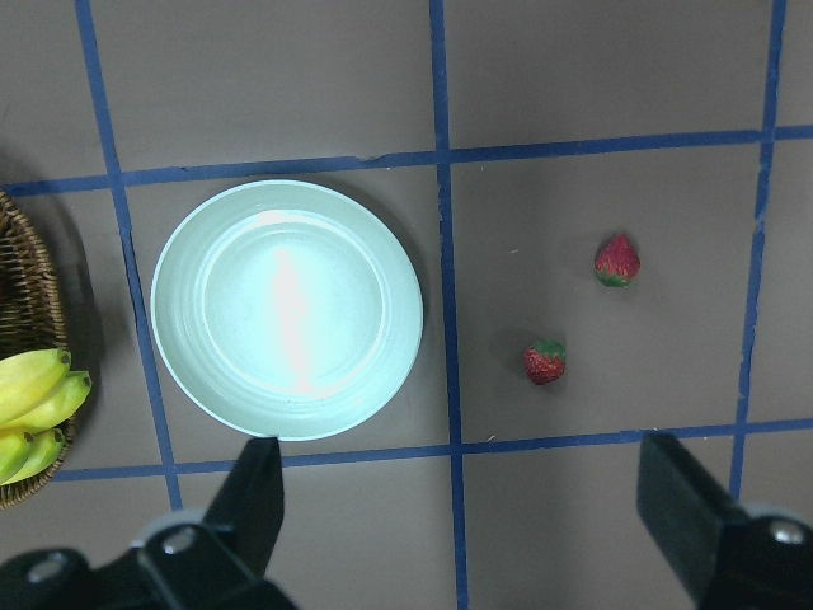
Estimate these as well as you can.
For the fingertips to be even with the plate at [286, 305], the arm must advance 0.291m.
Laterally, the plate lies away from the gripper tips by 0.117m left.
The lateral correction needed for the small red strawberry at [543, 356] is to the right.
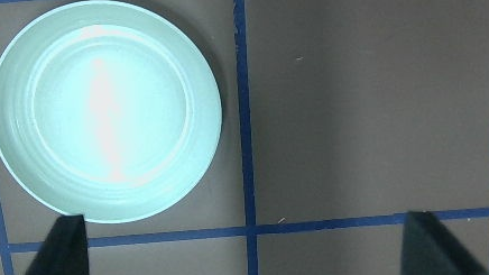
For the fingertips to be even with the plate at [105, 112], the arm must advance 0.303m.
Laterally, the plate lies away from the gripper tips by 0.107m left.
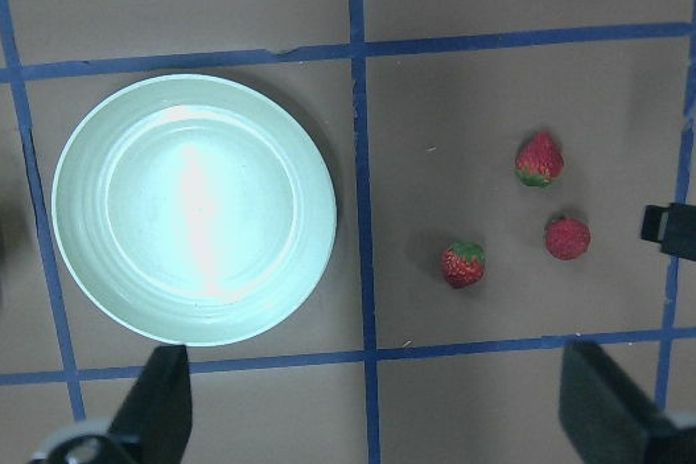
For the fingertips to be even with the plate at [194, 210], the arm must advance 0.289m.
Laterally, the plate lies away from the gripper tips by 0.117m left.
